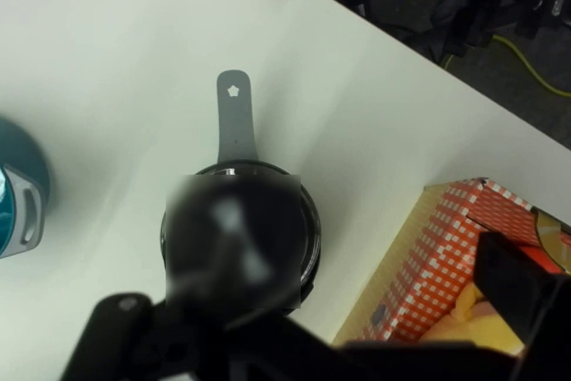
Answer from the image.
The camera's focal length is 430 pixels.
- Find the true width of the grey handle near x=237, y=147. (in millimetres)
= 22
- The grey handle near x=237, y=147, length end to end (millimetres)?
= 60
